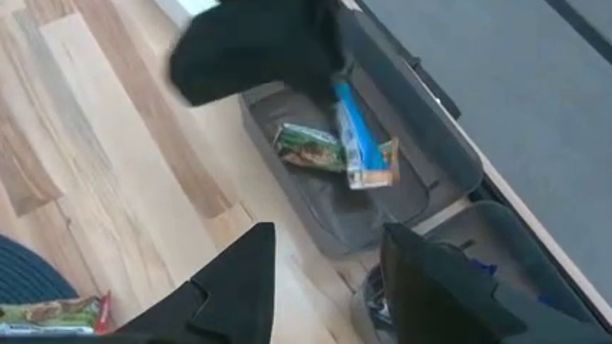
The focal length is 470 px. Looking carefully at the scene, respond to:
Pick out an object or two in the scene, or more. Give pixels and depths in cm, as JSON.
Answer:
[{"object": "green-tan bar", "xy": [313, 148], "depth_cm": 42.3}, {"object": "blue bar", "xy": [356, 144], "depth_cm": 41.3}]

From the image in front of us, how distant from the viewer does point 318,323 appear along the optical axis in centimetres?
39.0

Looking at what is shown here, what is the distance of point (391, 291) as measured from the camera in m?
0.098

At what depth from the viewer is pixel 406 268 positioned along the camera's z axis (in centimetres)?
8.9

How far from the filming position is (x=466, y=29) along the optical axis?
5.544ft

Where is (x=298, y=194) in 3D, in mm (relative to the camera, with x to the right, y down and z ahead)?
(-7, 19, 394)

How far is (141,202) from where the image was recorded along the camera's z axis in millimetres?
407

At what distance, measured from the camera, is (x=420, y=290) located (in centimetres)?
8.3

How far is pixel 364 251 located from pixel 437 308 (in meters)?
0.346

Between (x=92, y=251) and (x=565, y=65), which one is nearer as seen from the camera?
(x=92, y=251)

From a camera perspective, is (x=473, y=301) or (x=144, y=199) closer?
(x=473, y=301)

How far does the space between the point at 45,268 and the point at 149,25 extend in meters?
0.264

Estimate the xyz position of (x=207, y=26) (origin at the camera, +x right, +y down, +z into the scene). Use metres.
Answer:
(-0.044, -0.065, 0.205)

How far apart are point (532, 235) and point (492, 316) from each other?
41.4cm

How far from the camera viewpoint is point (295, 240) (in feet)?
1.362

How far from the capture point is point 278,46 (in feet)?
0.621

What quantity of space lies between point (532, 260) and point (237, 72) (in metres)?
0.310

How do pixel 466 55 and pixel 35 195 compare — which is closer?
pixel 35 195
